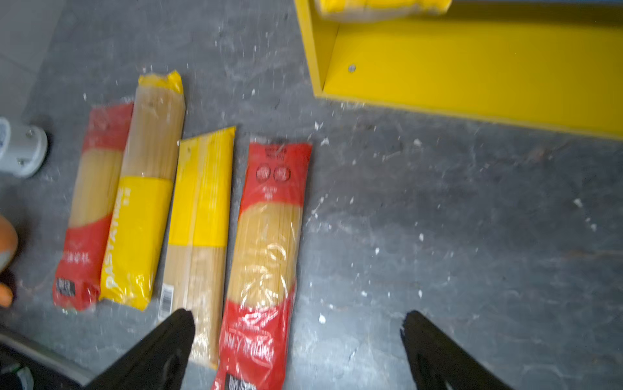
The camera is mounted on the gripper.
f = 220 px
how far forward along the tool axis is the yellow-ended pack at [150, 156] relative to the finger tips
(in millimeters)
I'd say 239 millimeters.
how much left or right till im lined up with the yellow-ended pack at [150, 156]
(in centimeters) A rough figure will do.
Something like 21 centimeters to the left.
